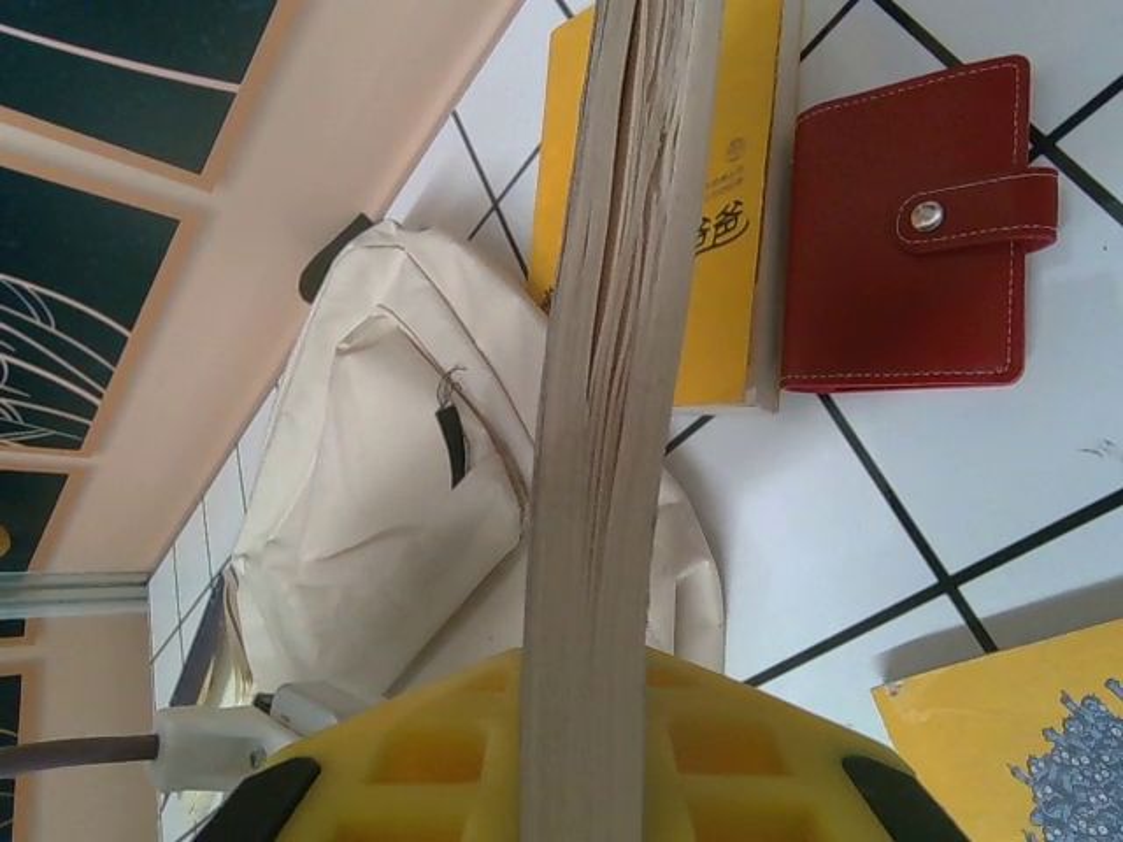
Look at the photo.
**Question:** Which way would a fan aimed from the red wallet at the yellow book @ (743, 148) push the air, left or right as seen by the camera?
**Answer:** left

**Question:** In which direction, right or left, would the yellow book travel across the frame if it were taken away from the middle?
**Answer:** right

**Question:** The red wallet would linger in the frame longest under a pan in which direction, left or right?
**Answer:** right

